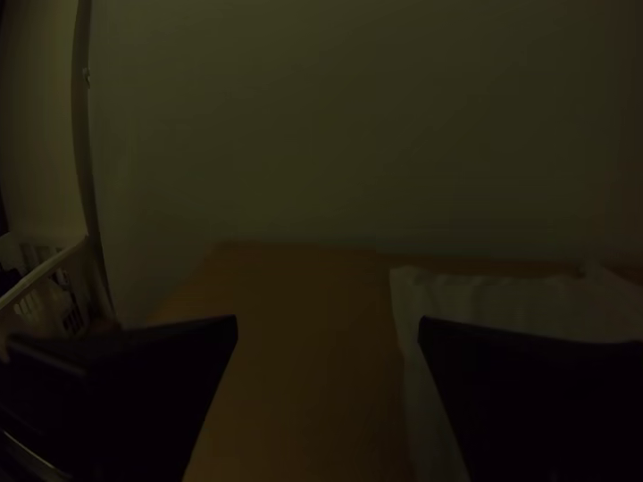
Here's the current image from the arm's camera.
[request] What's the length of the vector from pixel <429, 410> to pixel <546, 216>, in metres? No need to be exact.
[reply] 0.52 metres
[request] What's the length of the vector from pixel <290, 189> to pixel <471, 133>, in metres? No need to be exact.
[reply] 0.35 metres
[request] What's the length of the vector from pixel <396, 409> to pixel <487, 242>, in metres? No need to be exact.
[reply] 0.44 metres
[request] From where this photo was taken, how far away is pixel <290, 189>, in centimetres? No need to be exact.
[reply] 55 centimetres
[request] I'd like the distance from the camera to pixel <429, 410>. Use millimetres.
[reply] 241 millimetres
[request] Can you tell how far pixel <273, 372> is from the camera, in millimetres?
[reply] 291 millimetres
